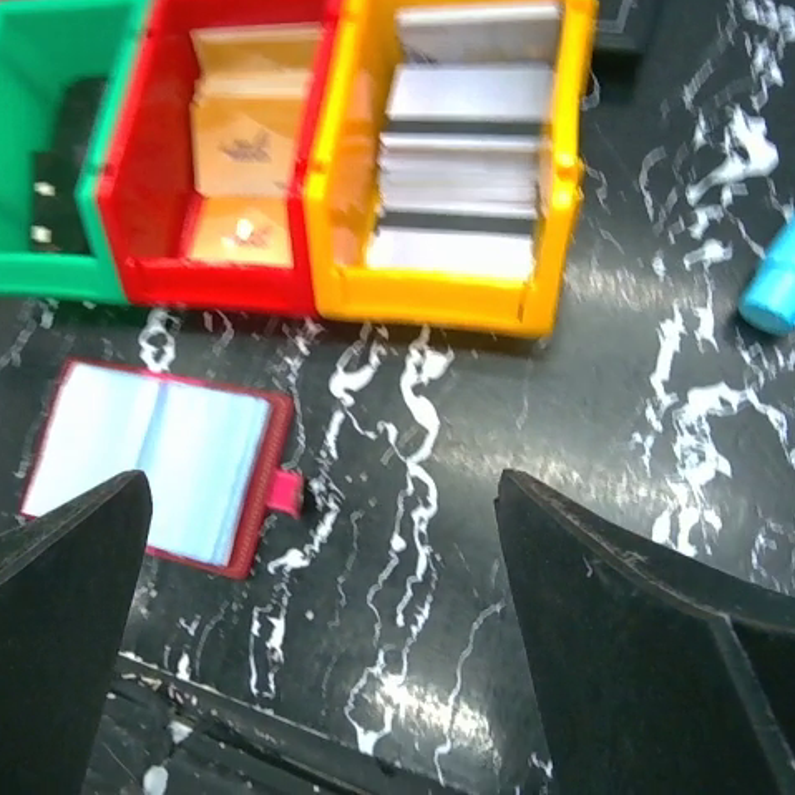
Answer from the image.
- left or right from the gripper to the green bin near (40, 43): Left
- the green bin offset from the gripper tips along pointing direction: 37.5 centimetres
